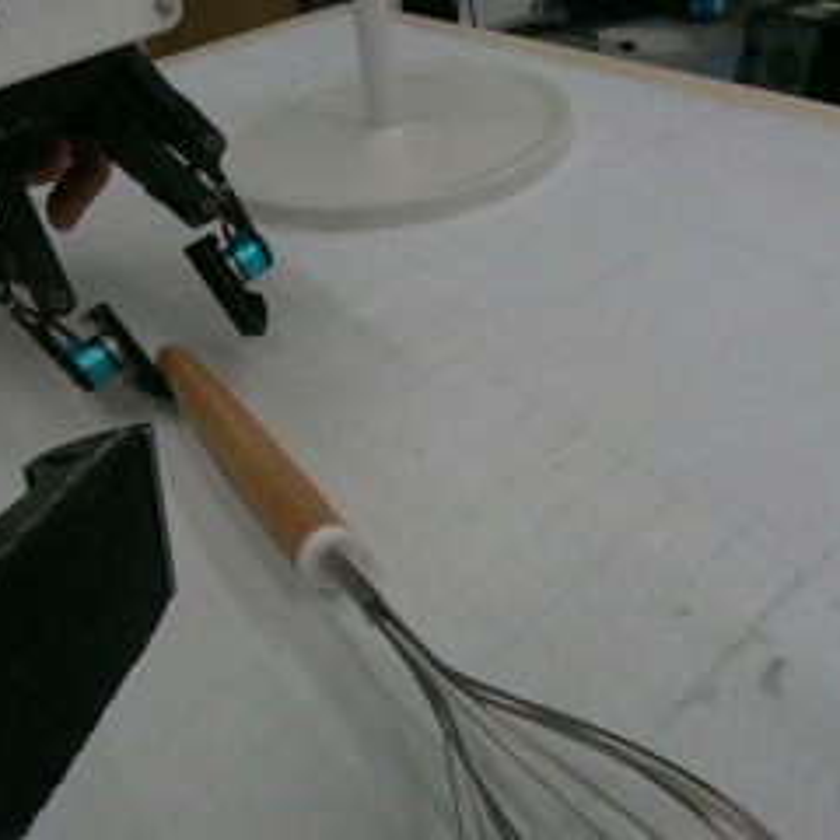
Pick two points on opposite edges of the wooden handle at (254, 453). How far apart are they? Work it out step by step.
Real span ≈ 1.6 cm
Edges: (227, 476), (270, 441)
Span in pixels = √((270 - 227)² + (476 - 441)²) = 55 px
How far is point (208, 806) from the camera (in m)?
0.166
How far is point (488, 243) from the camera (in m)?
0.336
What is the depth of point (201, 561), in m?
0.218
